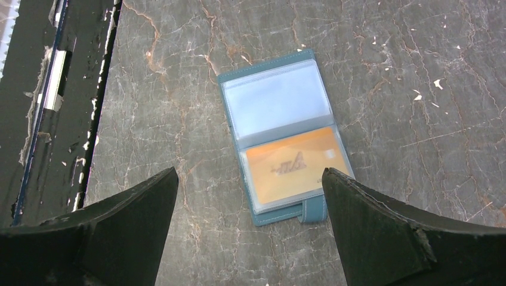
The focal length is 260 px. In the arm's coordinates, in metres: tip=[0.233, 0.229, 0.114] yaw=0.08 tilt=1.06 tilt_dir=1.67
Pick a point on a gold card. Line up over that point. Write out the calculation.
Gold card: pixel (289, 162)
Where the gripper would land: (253, 179)
Error right in the image ≈ 0.033 m
Error up in the image ≈ 0.015 m
Image right, in the arm's axes = (cos(yaw), sin(yaw)) = (cos(0.08), sin(0.08)) = (0.997, 0.080)
Image up, in the arm's axes = (-sin(yaw), cos(yaw)) = (-0.080, 0.997)
Move = error right × image right + error up × image up = 0.033 × (0.997, 0.080) + 0.015 × (-0.080, 0.997) = (0.032, 0.018) m
Target = tip + move = (0.233, 0.229) + (0.032, 0.018) = (0.265, 0.247) m
Length of the move = √(0.032² + 0.018²) = 0.037 m
Lined up already (within 0.02 m)? 0.037 ≥ 0.02, so no
